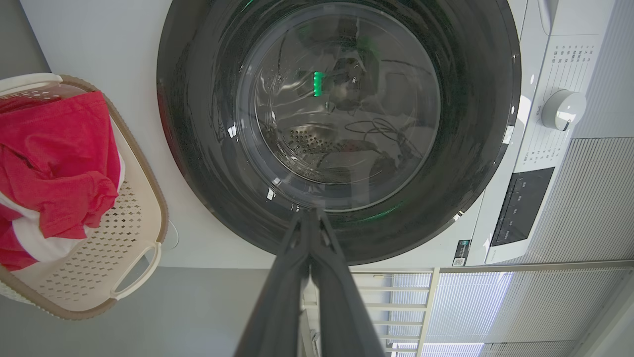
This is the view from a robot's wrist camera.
depth to the point at (333, 196)	389 millimetres
depth to the point at (196, 187)	357 millimetres
depth to the point at (214, 294)	803 millimetres
depth to the point at (135, 94)	334 millimetres
depth to the point at (466, 93)	286 millimetres
depth to the point at (545, 118)	314 millimetres
